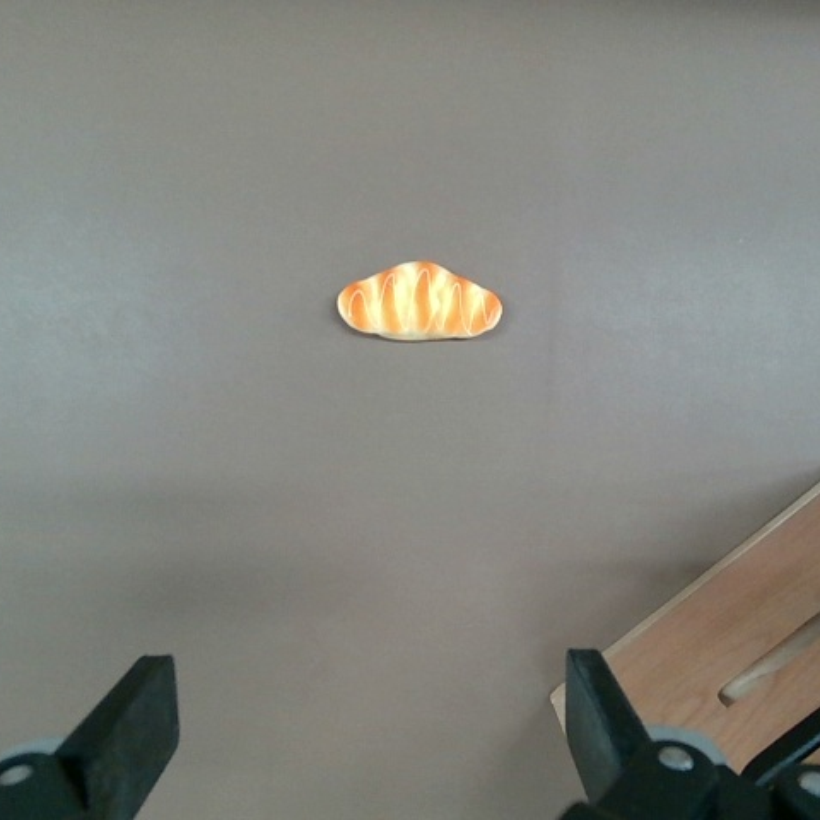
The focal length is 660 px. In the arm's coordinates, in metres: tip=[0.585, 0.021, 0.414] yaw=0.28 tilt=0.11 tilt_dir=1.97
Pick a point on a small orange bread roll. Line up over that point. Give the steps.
Small orange bread roll: at (419, 303)
Spot straight below the gripper: (406, 453)
Error right in the image ≈ 0.013 m
Error up in the image ≈ 0.123 m
Image right, in the arm's axes = (cos(yaw), sin(yaw)) = (cos(0.28), sin(0.28)) = (0.961, 0.276)
Image up, in the arm's axes = (-sin(yaw), cos(yaw)) = (-0.276, 0.961)
Move = error right · image right + error up · image up = 0.013 · (0.961, 0.276) + 0.123 · (-0.276, 0.961) = (-0.021, 0.122) m
New position = tip + move = (0.585, 0.021) + (-0.021, 0.122) = (0.564, 0.143) m
Distance to move = √((-0.021)² + 0.122²) = 0.124 m
Lined up already (within 0.02 m)? 0.124 ≥ 0.02, so no
